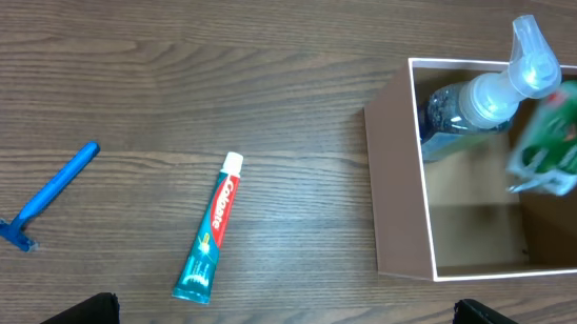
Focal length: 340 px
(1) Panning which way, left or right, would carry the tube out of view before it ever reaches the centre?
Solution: right
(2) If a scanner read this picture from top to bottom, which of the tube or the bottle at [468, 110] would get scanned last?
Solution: the tube
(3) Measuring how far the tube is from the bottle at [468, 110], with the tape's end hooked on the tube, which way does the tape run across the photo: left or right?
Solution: right
